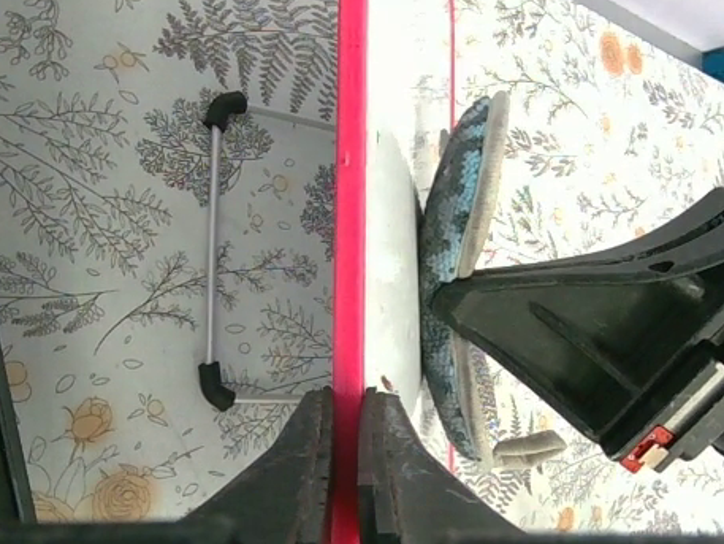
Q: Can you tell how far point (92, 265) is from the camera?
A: 30.4 centimeters
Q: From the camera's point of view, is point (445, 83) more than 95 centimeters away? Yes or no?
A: No
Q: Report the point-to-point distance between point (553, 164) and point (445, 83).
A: 12.7 centimeters
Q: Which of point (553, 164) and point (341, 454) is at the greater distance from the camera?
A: Point (553, 164)
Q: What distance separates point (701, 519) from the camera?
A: 66.0 centimeters
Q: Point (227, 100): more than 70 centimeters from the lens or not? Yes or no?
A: No
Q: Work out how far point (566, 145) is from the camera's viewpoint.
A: 55.4 centimeters
